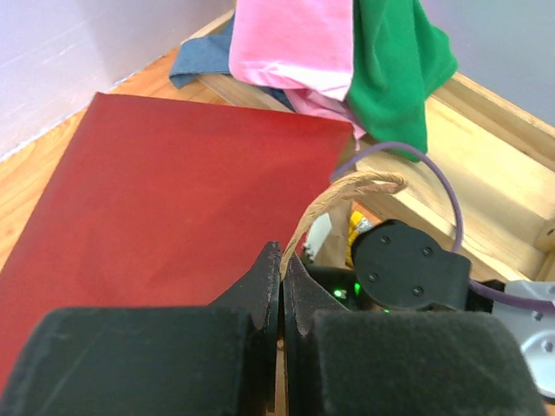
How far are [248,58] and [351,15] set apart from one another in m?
0.091

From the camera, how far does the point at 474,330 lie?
0.110 feet

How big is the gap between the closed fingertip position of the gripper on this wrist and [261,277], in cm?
4.7

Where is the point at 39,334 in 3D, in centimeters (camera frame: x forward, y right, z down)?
(3.3, -2.4, 1.2)

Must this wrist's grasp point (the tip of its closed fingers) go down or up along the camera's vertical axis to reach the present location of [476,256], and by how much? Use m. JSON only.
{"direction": "down", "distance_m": 0.031}

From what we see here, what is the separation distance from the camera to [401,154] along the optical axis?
45.7cm

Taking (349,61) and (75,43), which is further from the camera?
(75,43)

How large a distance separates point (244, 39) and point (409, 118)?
0.259 meters

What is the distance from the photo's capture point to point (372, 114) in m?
0.399

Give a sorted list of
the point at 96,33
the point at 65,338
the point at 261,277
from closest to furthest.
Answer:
the point at 65,338 → the point at 261,277 → the point at 96,33

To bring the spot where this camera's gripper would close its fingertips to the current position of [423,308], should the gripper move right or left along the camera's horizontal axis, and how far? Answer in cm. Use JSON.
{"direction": "right", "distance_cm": 8.2}

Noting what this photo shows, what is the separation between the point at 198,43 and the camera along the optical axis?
0.471m

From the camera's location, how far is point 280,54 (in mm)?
263

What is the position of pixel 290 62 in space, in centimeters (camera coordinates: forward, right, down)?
(26.7, 0.6, -11.7)

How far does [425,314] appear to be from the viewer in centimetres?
3.5

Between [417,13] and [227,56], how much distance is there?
0.261 metres

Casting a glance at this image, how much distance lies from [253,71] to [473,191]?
1.109 feet

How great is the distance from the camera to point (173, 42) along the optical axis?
0.541 m

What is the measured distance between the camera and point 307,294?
90 millimetres

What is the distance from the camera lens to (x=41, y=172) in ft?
1.443

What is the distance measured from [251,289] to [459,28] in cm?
52.8

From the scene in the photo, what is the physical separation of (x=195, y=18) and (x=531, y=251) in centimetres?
59.5

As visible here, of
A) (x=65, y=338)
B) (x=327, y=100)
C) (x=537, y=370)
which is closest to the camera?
(x=65, y=338)

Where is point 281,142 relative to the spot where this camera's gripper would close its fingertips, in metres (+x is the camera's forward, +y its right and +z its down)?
(0.116, 0.000, -0.072)

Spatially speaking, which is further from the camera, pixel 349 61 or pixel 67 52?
pixel 67 52

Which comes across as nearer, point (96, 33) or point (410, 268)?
point (410, 268)

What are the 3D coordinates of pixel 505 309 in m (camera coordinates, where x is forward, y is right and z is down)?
(0.216, 0.144, 0.064)
